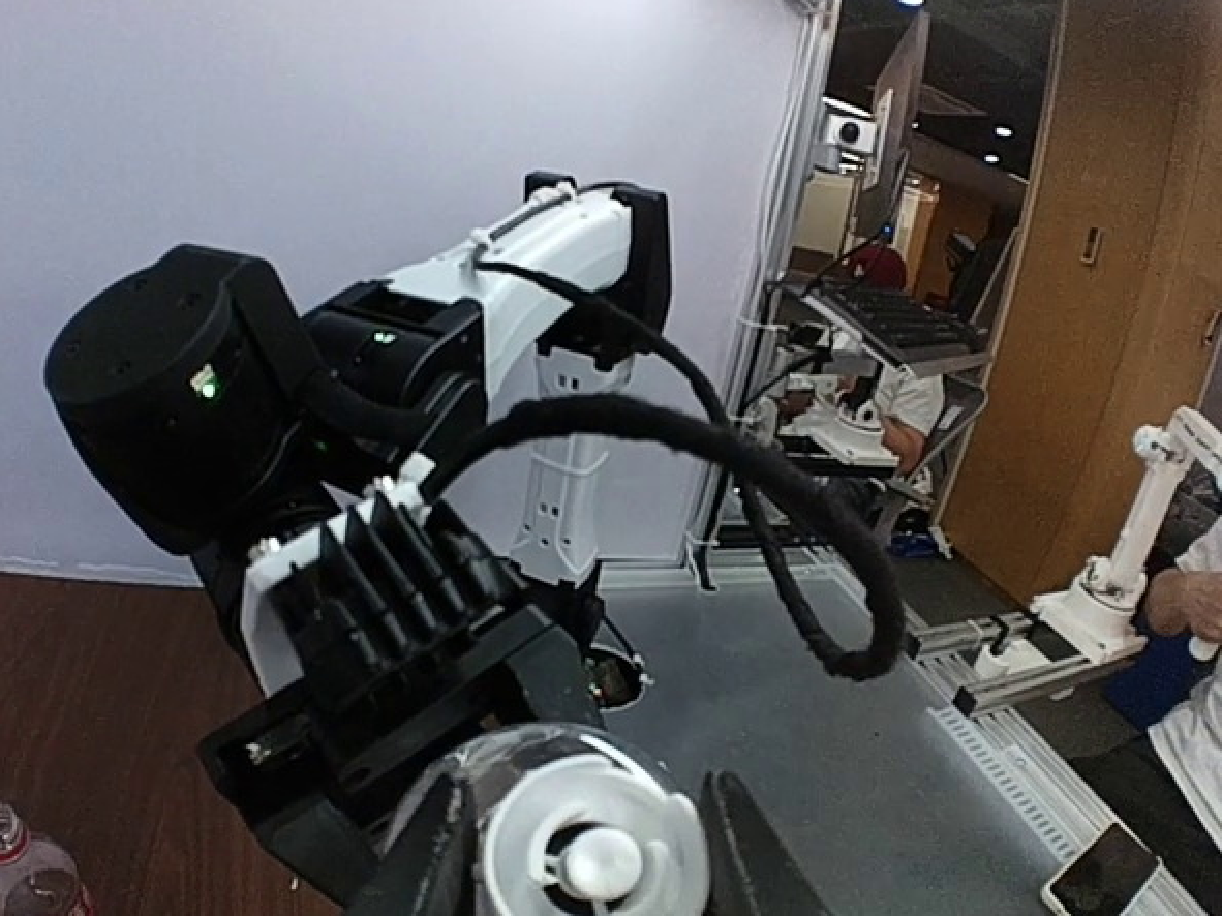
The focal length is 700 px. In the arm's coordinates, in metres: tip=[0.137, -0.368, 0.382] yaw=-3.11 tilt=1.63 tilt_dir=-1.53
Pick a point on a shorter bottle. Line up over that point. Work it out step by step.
Shorter bottle: at (34, 869)
Going straight down, the gripper lands: below the picture
Offset right in the picture: about -0.253 m
Offset up in the picture: about 0.072 m
Picture right, in the arm's axes = (cos(yaw), sin(yaw)) = (cos(-3.11), sin(-3.11)) = (-1.000, -0.032)
Picture up, in the arm's axes = (-sin(yaw), cos(yaw)) = (0.032, -1.000)
Move = offset right * picture right + offset up * picture up = -0.253 * (-1.000, -0.032) + 0.072 * (0.032, -1.000) = (0.255, -0.064) m
Target = tip + move = (0.137, -0.368) + (0.255, -0.064) = (0.392, -0.432) m
Distance to move = sqrt(0.255^2 + (-0.064)^2) = 0.263 m
Lined up to begin with (within 0.02 m)? 0.263 >= 0.02, so no
